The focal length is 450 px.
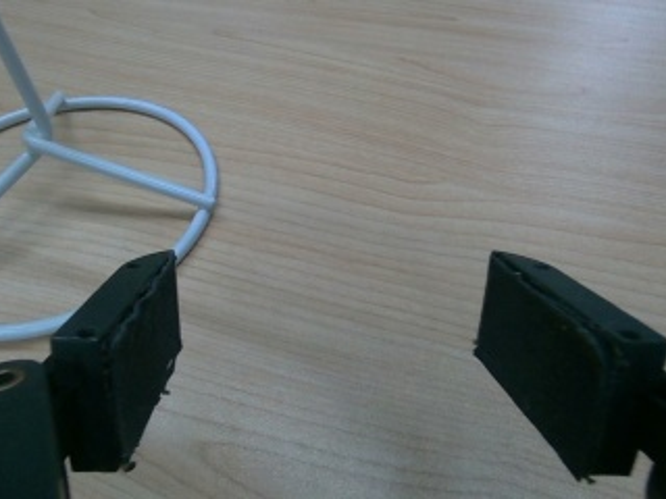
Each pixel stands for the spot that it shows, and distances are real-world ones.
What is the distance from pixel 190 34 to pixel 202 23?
0.013 metres

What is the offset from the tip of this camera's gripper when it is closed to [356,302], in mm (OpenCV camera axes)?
(10, 10, 46)

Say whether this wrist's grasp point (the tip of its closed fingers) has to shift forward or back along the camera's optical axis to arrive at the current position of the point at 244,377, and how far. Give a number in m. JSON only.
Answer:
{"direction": "forward", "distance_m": 0.028}

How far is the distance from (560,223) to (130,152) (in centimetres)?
18.4

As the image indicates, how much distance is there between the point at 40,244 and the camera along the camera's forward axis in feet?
0.541

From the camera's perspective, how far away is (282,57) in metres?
0.249

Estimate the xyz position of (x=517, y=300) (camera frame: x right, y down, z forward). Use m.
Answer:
(0.035, 0.010, 0.089)

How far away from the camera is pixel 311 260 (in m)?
0.168

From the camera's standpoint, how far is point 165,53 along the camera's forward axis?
0.818 ft

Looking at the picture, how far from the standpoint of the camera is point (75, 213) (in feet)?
0.571

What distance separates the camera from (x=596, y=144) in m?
0.214

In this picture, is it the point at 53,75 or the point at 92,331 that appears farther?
the point at 53,75

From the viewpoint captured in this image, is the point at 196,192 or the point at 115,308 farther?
the point at 196,192

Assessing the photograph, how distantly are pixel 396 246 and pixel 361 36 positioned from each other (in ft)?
0.503

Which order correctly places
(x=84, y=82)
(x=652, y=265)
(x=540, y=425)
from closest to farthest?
(x=540, y=425)
(x=652, y=265)
(x=84, y=82)

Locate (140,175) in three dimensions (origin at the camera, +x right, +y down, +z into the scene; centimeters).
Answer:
(-7.6, -2.9, 17.1)

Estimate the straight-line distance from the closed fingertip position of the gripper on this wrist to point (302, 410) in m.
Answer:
0.047

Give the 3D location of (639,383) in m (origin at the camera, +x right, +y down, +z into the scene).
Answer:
(0.044, 0.019, 0.069)

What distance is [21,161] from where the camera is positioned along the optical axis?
0.159 m

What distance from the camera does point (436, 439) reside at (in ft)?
0.437

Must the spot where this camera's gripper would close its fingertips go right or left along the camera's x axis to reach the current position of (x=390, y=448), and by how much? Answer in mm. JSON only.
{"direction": "right", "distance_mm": 18}

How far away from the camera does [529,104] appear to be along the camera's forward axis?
0.230 metres

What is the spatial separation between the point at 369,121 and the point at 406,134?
0.062 feet

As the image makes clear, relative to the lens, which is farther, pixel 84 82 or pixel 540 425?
pixel 84 82

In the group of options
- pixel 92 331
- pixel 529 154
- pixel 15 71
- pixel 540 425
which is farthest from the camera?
pixel 529 154

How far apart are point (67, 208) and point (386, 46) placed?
0.189 metres

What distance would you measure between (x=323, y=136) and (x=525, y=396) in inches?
5.95
